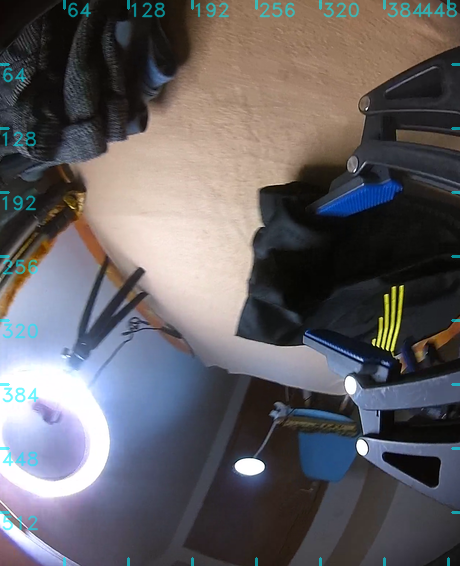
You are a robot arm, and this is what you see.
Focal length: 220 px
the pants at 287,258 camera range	4.8 inches
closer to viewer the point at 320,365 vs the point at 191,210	the point at 191,210
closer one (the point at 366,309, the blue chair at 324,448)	the point at 366,309
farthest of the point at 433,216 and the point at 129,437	the point at 129,437
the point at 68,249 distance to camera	13.4 inches
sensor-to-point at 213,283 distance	12.1 inches
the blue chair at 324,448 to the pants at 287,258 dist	52.7 inches
